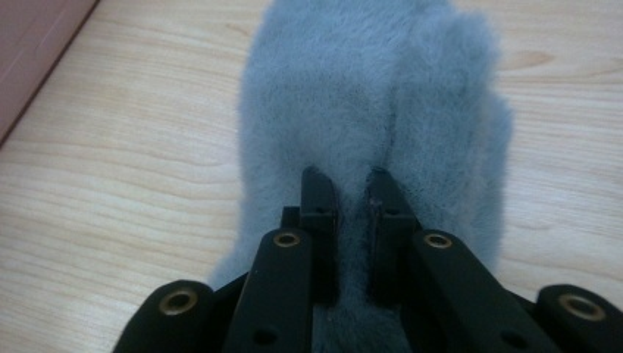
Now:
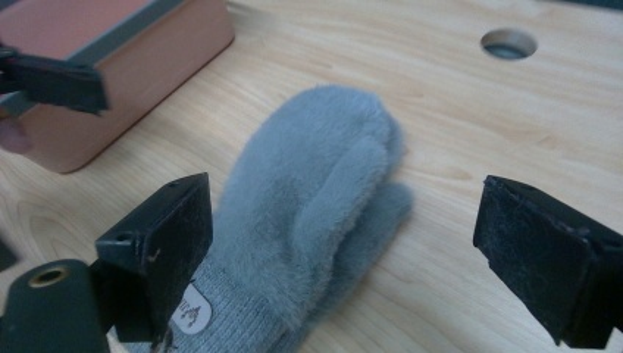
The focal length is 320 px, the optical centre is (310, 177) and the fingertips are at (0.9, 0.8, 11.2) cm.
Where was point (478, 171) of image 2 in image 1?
[556, 46]
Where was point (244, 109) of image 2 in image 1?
[182, 61]
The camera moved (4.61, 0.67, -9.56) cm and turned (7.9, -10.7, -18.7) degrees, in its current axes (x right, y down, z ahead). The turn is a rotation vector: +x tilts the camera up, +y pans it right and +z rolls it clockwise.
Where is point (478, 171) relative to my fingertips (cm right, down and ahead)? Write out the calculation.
In image 1: (556, 46)
Lens distortion: small
Corrected for the turn = (556, 46) rotated by (-7.9, 10.7, 18.7) degrees = (686, 182)
Disparity in x = 686 - 478 = 208 px
Pixels from centre = 686 - 310 = 376 px
Depth = (focal length · move right - pixels from centre · move ahead) / disparity = (320 · 4.61 - 376 · (-9.56)) / 208 = (1475.2 - (-3594.56)) / 208 = 5069.76 / 208 = 24.4 cm
Right of the camera = (x - centre x) · depth / focal length = (478 - 310) · 24.4 / 320 = 12.8 cm
Down from the camera = (y - centre y) · depth / focal length = (171 - 177) · 24.4 / 320 = -0.5 cm
Offset = (right, down, depth) - fingertips = (12.8, -0.5, 24.4) - (0.9, 0.8, 11.2) = (11.9, -1.3, 13.2) cm
Is that point where the fingertips would close? no
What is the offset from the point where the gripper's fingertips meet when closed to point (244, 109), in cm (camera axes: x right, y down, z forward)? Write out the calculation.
In image 1: (182, 61)
Lens distortion: small
Corrected for the turn = (182, 61) rotated by (-7.9, 10.7, 18.7) degrees = (283, 90)
Disparity in x = 283 - 244 = 39 px
Pixels from centre = 283 - 310 = -27 px
Depth = (focal length · move right - pixels from centre · move ahead) / disparity = (320 · 4.61 - (-27) · (-9.56)) / 39 = (1475.2 - 258.12) / 39 = 1217.08 / 39 = 31.2 cm
Right of the camera = (x - centre x) · depth / focal length = (244 - 310) · 31.2 / 320 = -6.4 cm
Down from the camera = (y - centre y) · depth / focal length = (109 - 177) · 31.2 / 320 = -6.6 cm
Offset = (right, down, depth) - fingertips = (-6.4, -6.6, 31.2) - (0.9, 0.8, 11.2) = (-7.3, -7.4, 20.0) cm
Is that point where the fingertips would close? no
